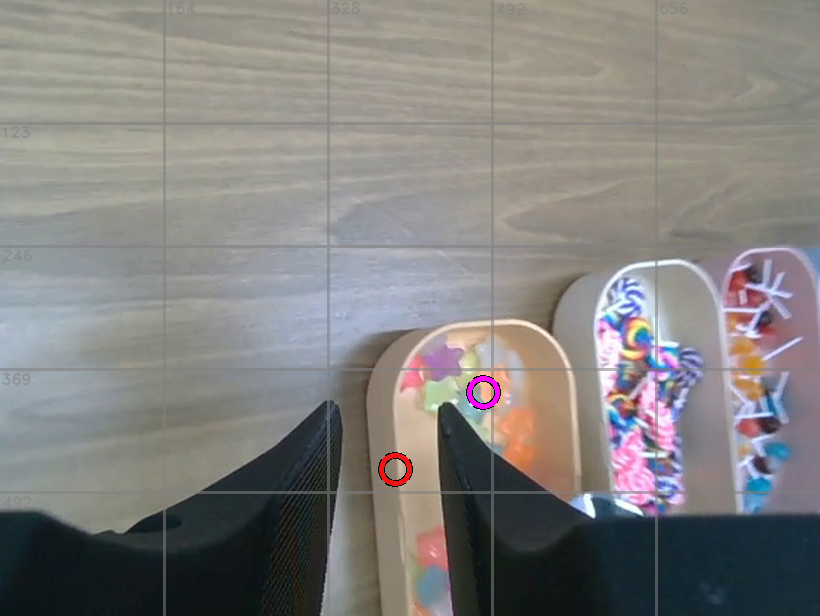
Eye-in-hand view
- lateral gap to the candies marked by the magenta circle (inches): 1.8 to the right
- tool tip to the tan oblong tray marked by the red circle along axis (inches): 1.7
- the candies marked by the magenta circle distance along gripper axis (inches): 3.9
